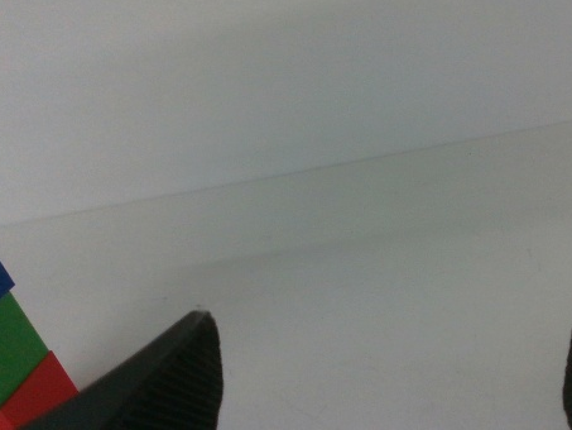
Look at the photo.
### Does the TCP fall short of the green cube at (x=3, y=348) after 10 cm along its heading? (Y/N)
Y

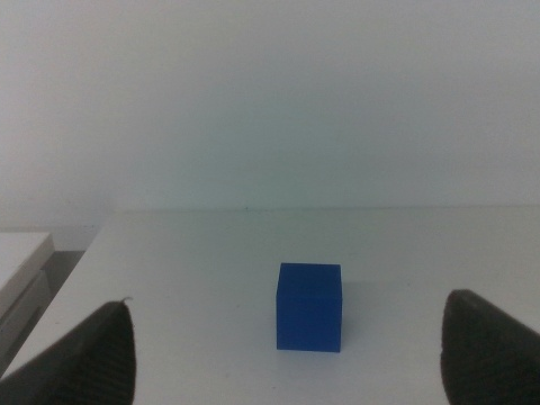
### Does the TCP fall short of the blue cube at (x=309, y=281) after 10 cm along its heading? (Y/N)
Y

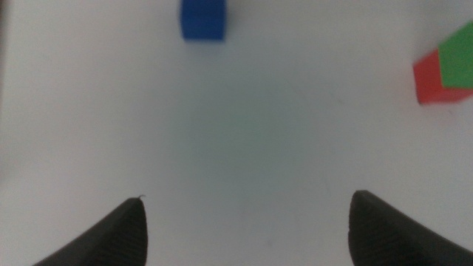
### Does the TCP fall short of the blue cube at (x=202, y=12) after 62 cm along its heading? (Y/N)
N

